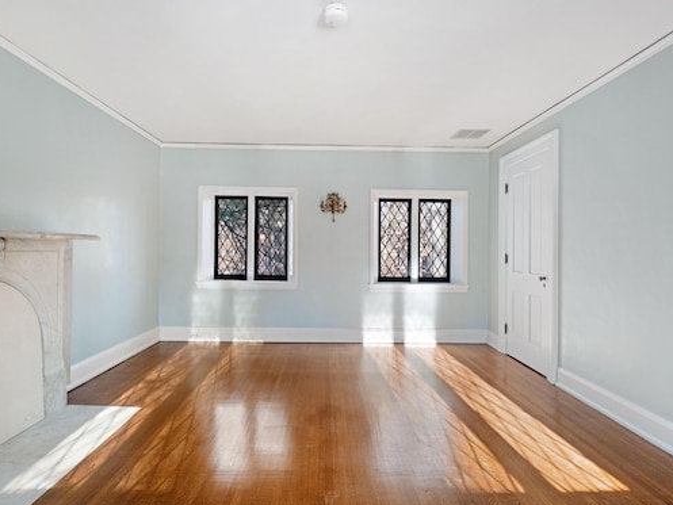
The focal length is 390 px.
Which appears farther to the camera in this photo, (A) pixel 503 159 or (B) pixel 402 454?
(A) pixel 503 159

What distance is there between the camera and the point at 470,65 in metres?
2.86

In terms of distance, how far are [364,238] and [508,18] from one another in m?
3.09

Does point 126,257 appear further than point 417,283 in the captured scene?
No

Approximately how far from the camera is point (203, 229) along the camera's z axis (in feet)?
16.6

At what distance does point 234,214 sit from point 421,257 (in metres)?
2.59

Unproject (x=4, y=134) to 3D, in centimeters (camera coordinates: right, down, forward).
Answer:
(-226, -80, 266)

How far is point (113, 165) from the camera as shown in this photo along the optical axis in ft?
13.0

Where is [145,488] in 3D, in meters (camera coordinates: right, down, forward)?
(-0.97, 1.19, 1.95)

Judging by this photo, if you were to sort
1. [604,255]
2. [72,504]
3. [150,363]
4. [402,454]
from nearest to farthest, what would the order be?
[72,504] → [402,454] → [604,255] → [150,363]

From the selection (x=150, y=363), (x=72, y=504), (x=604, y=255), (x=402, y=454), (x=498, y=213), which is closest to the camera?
(x=72, y=504)

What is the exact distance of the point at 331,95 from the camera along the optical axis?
134 inches

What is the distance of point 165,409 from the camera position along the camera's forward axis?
9.53ft

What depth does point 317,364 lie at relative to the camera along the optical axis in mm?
4109

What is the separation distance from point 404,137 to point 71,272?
363 cm

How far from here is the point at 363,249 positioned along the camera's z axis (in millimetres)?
5059

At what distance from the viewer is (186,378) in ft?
11.8

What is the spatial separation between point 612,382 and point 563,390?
568mm

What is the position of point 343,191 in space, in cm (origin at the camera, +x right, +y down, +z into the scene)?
(9, -79, 506)

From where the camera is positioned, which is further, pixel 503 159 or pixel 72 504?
pixel 503 159

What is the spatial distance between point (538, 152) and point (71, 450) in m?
4.53

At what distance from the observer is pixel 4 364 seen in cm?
242

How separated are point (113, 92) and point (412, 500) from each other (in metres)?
3.84
